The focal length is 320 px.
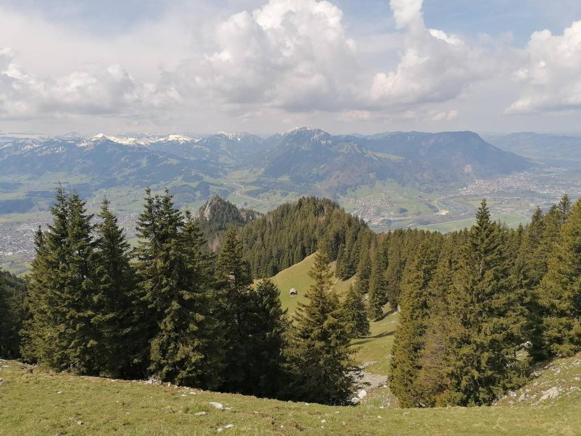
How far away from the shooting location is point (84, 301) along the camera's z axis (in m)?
25.0

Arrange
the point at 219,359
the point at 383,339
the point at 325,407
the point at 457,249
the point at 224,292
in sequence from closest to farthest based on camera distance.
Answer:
the point at 325,407, the point at 219,359, the point at 224,292, the point at 457,249, the point at 383,339

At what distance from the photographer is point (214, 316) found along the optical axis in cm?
2898

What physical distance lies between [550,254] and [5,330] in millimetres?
72466

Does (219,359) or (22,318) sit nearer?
(219,359)

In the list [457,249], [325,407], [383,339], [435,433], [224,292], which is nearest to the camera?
[435,433]

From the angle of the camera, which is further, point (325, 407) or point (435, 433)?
point (325, 407)

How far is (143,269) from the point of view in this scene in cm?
2527

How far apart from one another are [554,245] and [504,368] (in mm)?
16155

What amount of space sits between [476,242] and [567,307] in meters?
10.7

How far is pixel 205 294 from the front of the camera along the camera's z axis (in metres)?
24.7

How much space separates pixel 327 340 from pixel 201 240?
541 inches

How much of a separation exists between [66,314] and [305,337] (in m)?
19.1

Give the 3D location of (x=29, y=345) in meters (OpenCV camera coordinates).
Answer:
(-32.00, 15.60, 39.41)

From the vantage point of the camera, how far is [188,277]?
25.4 m

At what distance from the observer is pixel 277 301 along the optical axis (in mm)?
31875

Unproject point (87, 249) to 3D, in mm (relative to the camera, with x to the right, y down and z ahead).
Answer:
(-15925, 2465, 25188)

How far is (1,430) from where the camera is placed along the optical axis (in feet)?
44.3

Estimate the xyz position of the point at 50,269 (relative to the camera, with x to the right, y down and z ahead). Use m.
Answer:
(-19.06, 4.13, 25.58)

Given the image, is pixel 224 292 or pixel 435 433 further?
pixel 224 292

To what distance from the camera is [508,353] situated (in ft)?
83.3

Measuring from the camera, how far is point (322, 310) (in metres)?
27.0

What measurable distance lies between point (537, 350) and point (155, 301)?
3487 centimetres
